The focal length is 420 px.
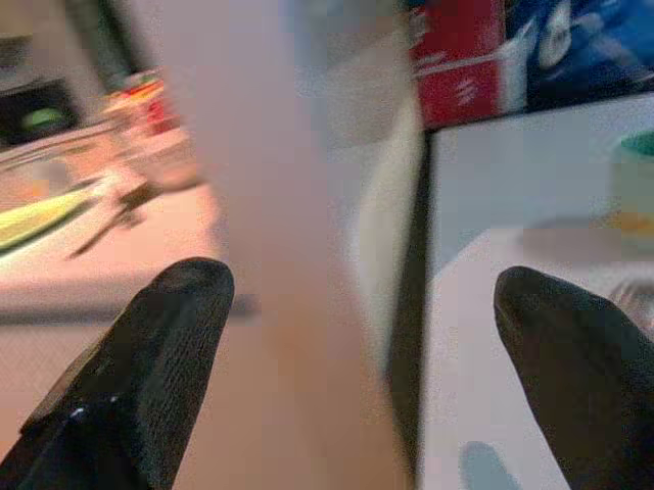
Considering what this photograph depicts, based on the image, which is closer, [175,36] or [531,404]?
[531,404]

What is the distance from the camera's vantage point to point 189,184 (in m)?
0.564

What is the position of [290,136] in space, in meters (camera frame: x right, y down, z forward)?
(-0.024, -0.067, 0.256)

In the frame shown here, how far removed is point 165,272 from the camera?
0.286 ft

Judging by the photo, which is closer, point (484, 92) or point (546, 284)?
point (546, 284)

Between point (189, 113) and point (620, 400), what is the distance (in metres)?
0.266

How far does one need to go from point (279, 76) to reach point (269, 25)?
0.087 feet

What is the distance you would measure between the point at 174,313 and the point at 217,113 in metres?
0.216

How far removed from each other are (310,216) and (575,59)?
703 mm

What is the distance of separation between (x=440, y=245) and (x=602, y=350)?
357 millimetres

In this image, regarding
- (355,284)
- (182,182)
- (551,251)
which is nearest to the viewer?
(355,284)

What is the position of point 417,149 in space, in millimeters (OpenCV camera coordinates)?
(144, -158, 693)

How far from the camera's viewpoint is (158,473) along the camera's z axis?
0.066 metres

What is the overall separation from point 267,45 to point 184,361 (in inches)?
8.15

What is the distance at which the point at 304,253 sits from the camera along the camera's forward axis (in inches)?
11.88

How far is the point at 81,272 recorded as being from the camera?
0.395 metres

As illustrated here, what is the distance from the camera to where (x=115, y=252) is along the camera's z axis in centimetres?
41.9

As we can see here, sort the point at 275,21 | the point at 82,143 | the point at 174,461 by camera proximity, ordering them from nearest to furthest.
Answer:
1. the point at 174,461
2. the point at 275,21
3. the point at 82,143

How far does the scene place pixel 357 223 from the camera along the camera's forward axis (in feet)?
1.036

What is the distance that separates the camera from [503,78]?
28.69 inches

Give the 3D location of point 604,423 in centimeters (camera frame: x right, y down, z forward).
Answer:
(4.3, 2.8, 6.5)

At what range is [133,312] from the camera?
0.072m

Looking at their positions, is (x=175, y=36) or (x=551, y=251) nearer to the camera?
(x=175, y=36)
